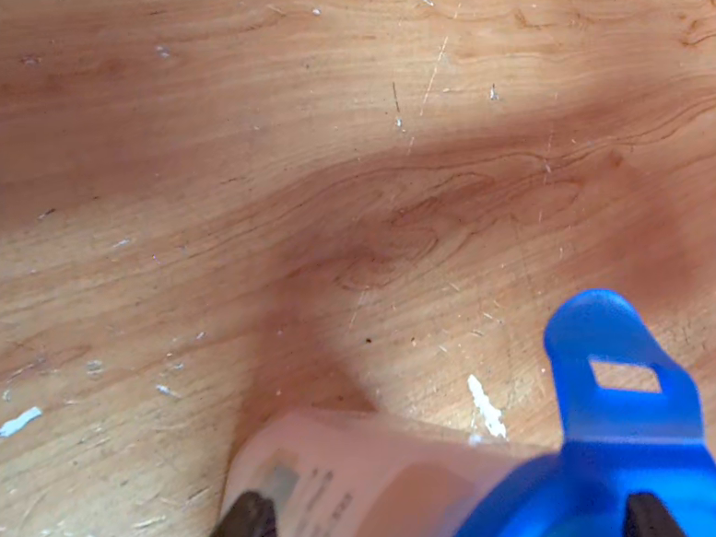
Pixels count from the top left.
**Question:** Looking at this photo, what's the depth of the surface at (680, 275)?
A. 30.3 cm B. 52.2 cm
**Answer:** A. 30.3 cm

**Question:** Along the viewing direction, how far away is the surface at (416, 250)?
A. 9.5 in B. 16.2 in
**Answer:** A. 9.5 in

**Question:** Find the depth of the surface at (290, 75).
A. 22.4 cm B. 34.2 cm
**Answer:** A. 22.4 cm

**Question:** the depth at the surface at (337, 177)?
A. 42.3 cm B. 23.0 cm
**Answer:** B. 23.0 cm

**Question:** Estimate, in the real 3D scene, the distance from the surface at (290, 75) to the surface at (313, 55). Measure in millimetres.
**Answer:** 12 mm.

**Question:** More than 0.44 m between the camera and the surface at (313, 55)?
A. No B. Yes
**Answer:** A. No

